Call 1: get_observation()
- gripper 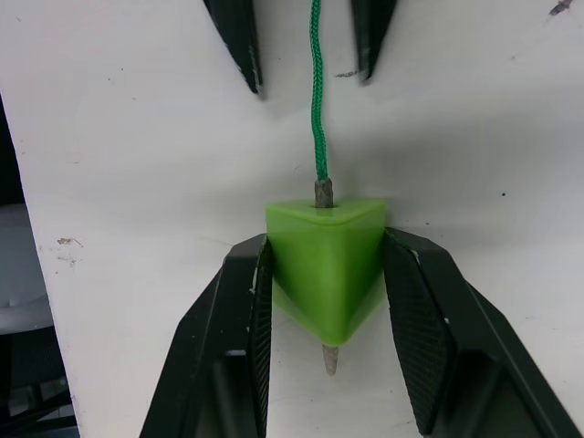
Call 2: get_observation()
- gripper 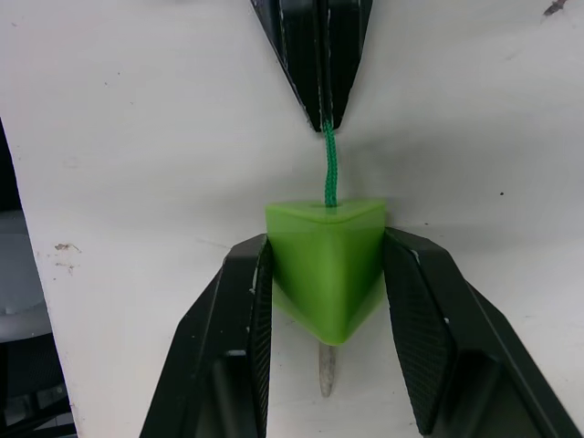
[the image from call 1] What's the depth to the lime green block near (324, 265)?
Depth: 0.078 metres.
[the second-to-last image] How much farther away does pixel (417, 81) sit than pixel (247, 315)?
Estimated 0.036 metres.
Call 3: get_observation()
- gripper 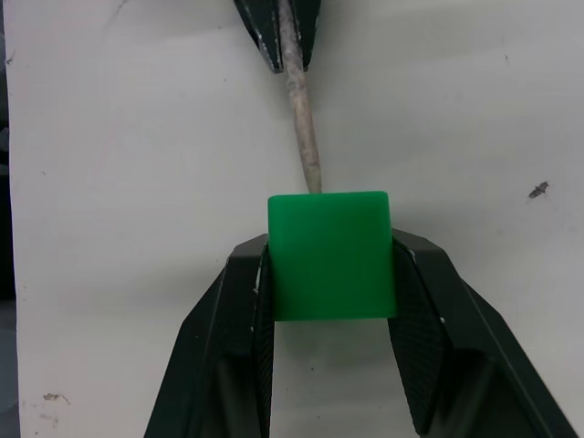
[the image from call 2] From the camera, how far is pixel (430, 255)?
The depth is 0.074 metres.
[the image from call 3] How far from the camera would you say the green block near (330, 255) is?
It's about 0.080 metres away.
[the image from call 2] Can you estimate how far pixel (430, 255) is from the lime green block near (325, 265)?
roughly 0.022 metres
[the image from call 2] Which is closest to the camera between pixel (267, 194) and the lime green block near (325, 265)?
The closer one is the lime green block near (325, 265).
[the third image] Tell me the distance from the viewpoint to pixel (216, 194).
Pixel (216, 194) sits about 0.114 metres away.
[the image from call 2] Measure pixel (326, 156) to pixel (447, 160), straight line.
Best guess: 0.034 metres.
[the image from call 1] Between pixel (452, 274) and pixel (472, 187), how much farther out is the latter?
It's 0.030 metres farther away.
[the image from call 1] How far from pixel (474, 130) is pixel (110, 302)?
Estimated: 0.120 metres.
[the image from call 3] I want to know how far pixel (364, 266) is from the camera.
I'd say 0.080 metres.
